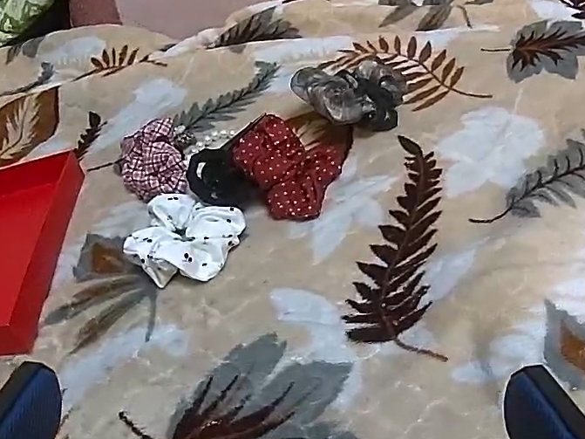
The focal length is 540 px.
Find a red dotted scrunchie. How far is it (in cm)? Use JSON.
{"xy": [289, 166], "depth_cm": 43.3}
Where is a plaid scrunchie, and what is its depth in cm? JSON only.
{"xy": [153, 156], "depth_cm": 47.7}
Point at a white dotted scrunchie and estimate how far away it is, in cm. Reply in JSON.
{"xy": [187, 246], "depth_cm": 38.2}
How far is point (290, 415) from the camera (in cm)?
30.1
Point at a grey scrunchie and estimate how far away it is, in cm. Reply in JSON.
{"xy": [353, 93], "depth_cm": 47.5}
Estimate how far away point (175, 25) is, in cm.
74.0
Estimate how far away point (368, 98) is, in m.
0.476
